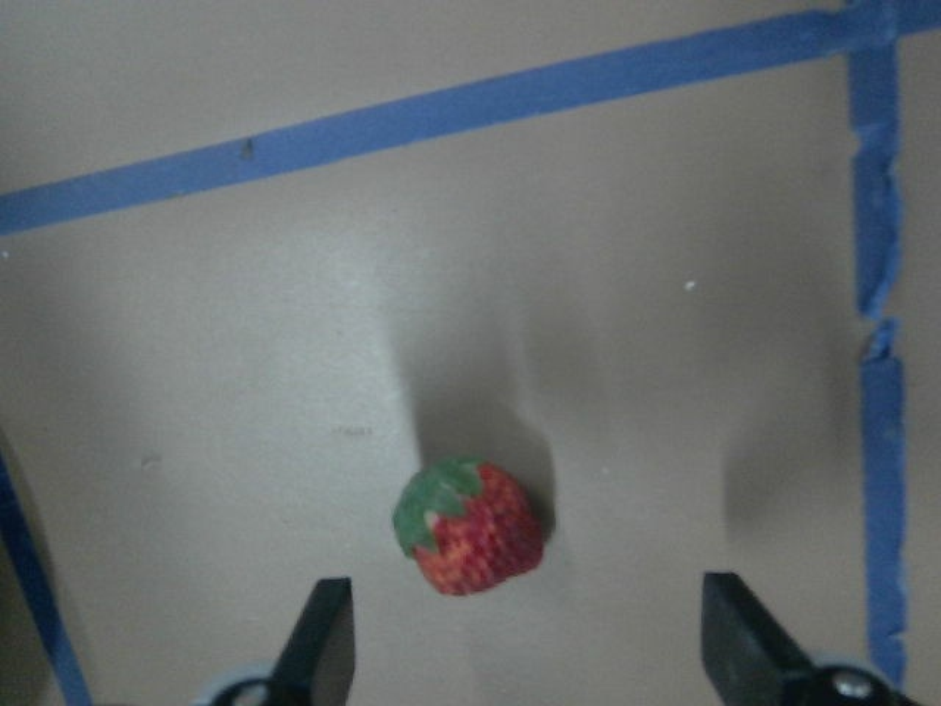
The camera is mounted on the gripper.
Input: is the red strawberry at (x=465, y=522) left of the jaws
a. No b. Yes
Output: b. Yes
